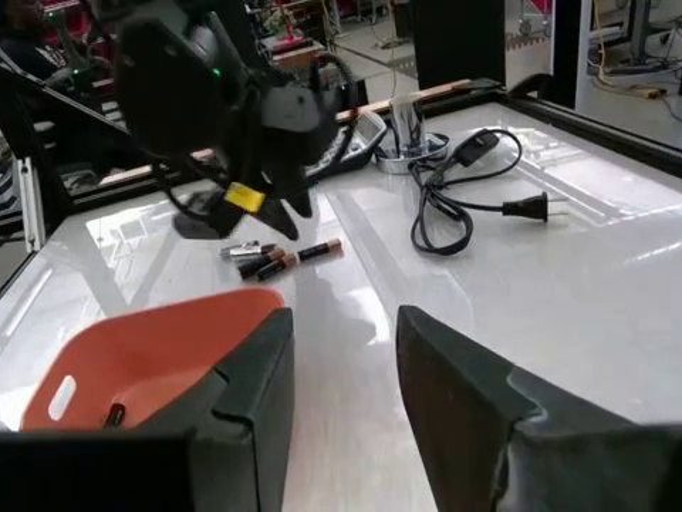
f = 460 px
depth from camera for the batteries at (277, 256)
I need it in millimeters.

437

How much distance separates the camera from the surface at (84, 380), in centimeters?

29.5

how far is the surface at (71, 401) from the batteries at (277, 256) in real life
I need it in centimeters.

21.2

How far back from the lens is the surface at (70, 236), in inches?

24.6

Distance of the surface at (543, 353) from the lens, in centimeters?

29.3

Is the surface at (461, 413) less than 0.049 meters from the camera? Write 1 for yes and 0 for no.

0

